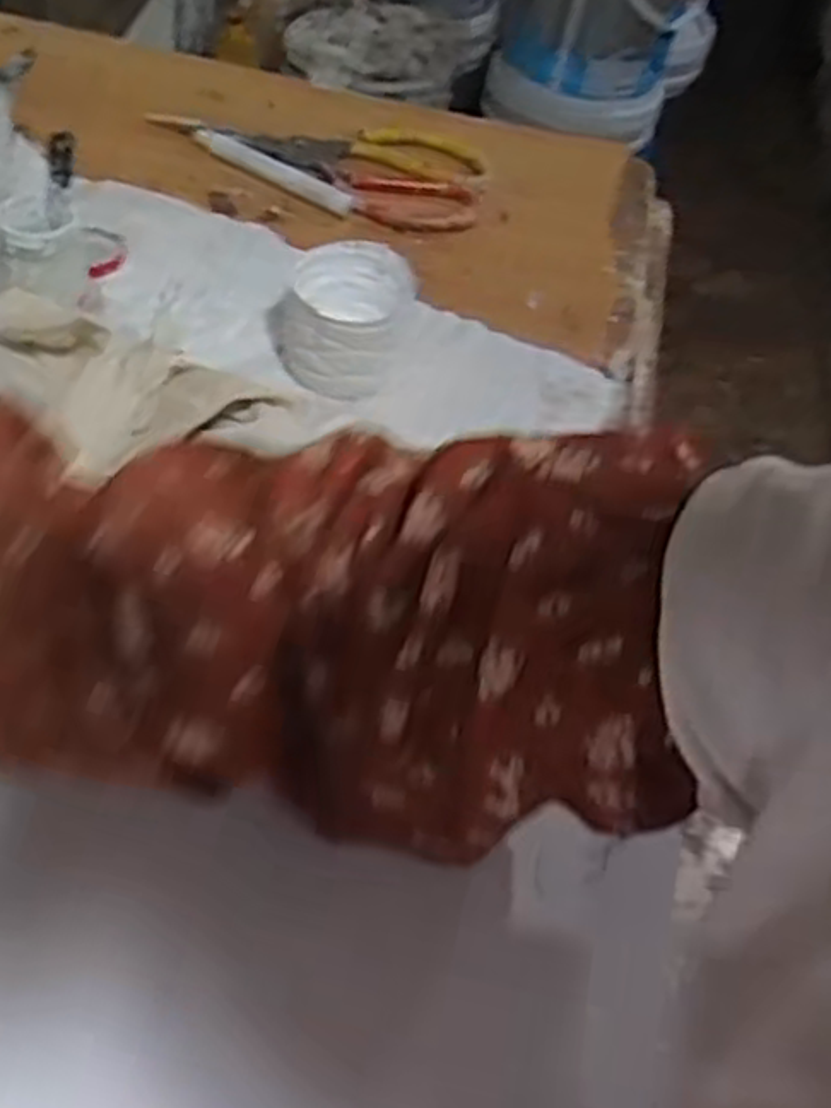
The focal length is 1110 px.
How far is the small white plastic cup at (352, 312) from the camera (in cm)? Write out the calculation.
Edges: (346, 241), (346, 401)
Actual span ≈ 8.7 cm
Apparent span = 401 - 241 = 160 px
Distance from the camera = focal length · actual span / apparent span = 1110 · 8.7 / 160 = 60.4 cm
